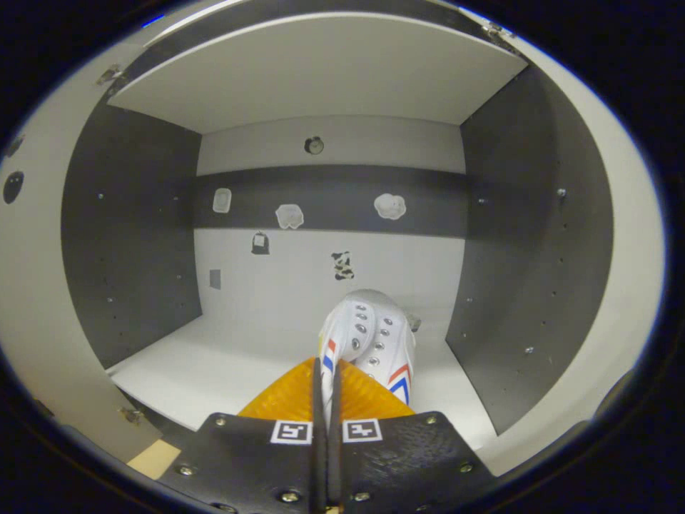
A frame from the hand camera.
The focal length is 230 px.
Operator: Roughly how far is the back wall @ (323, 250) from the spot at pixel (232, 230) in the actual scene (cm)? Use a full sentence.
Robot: Between the back wall @ (323, 250) and the spot at pixel (232, 230), the distance is 17.2 cm.
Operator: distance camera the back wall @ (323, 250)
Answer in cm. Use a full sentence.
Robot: The z-distance from the camera to the back wall @ (323, 250) is 37.0 cm.
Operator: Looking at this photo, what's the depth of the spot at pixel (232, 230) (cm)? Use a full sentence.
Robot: The distance from the camera to the spot at pixel (232, 230) is 37.4 cm.
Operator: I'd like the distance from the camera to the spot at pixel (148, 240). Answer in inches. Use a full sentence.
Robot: The z-distance from the camera to the spot at pixel (148, 240) is 10.4 in.
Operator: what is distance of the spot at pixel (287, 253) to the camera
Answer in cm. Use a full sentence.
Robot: The depth of the spot at pixel (287, 253) is 37.6 cm.
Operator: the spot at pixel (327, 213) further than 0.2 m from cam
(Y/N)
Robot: Y
